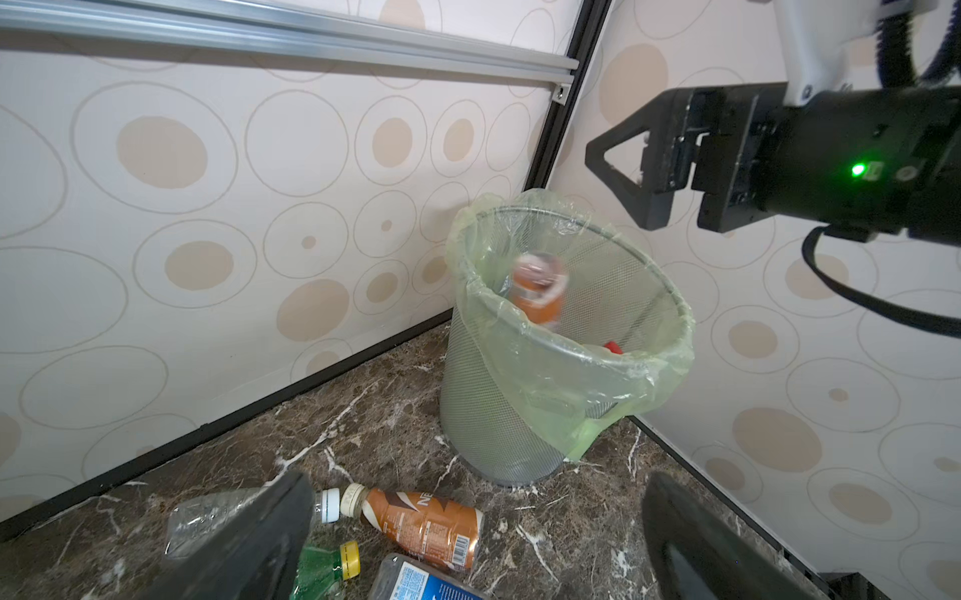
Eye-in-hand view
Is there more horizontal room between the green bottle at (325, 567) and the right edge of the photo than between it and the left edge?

yes

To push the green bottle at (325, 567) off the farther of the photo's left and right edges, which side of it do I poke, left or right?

left

